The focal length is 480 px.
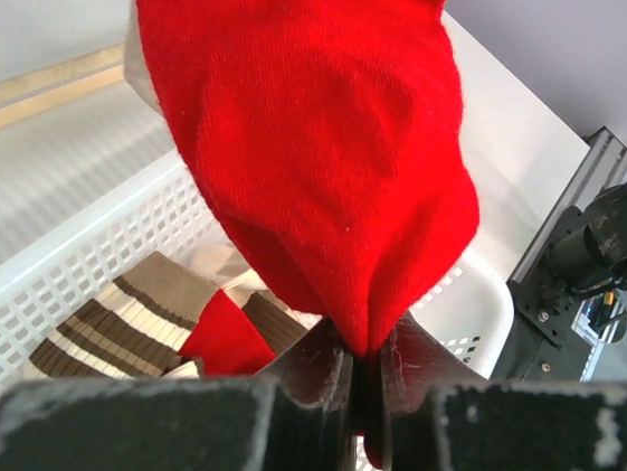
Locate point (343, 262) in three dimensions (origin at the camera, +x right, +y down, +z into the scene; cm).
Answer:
(0.6, 0.5, 8.7)

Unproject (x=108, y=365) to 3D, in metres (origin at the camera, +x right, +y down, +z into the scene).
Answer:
(-0.125, 0.080, 0.314)

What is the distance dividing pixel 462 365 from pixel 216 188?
5.6cm

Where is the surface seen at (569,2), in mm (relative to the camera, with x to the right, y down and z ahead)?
(365, -333, 639)

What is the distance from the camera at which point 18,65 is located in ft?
1.482

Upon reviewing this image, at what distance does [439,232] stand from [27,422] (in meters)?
0.074

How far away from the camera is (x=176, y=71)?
0.324 feet

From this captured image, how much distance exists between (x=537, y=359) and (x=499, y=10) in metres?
0.538

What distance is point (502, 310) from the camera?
0.364m

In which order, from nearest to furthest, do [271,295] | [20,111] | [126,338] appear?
[126,338], [271,295], [20,111]

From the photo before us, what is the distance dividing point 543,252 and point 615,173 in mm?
251

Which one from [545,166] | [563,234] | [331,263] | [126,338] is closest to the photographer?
[331,263]

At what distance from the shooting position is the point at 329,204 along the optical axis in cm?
8.8

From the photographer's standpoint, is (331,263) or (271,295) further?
(271,295)

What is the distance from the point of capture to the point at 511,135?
0.625 m

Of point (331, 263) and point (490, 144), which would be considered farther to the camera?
point (490, 144)

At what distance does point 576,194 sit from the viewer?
0.611 meters

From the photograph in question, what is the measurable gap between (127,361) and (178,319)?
0.127 feet

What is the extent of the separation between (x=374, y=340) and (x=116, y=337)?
0.263 m

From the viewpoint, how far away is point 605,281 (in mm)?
475

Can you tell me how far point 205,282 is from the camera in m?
0.334

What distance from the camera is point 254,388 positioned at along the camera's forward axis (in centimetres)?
3.5
